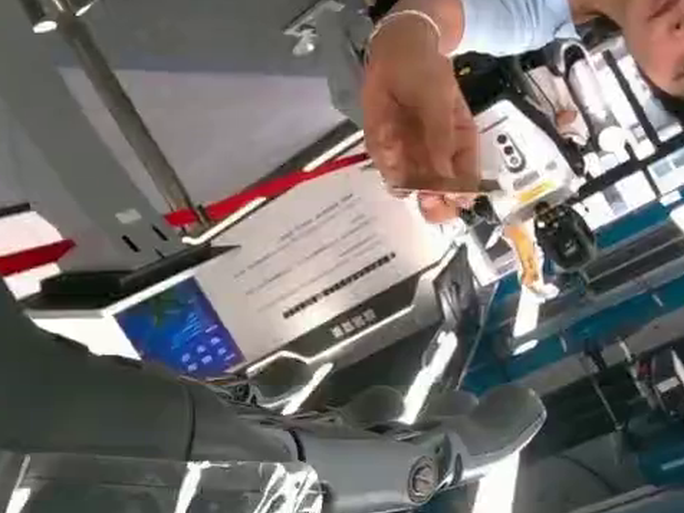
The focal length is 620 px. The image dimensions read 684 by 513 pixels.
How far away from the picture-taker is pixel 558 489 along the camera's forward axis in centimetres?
283.0

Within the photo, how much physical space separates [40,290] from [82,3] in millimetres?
1214

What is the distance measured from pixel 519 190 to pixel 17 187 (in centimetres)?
134.1

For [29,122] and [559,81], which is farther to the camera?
[559,81]

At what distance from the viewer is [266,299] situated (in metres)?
6.820

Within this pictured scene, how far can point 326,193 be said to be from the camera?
6601 millimetres

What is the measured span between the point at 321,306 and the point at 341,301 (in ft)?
0.763

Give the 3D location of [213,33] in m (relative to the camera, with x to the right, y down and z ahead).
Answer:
(-0.590, -1.035, 2.919)

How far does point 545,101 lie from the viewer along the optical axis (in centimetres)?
189.6

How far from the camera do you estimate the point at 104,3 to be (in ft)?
7.358

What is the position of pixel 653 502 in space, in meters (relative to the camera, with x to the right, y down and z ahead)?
(1.044, 0.825, 2.006)

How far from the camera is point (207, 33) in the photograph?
2883 mm

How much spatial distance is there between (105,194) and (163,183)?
541 millimetres

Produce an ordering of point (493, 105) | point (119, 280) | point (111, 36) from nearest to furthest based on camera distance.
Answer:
point (119, 280) < point (493, 105) < point (111, 36)

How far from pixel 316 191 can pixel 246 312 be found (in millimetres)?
1532

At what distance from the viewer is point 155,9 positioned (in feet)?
8.044

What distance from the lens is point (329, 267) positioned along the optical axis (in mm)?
6600

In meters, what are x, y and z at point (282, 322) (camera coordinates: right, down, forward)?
(-0.624, 0.708, 6.767)

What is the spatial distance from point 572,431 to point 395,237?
11.540ft

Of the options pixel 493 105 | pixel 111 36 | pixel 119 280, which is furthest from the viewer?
pixel 111 36

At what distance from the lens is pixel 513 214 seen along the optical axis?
6.299ft

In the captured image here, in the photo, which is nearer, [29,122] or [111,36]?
[29,122]
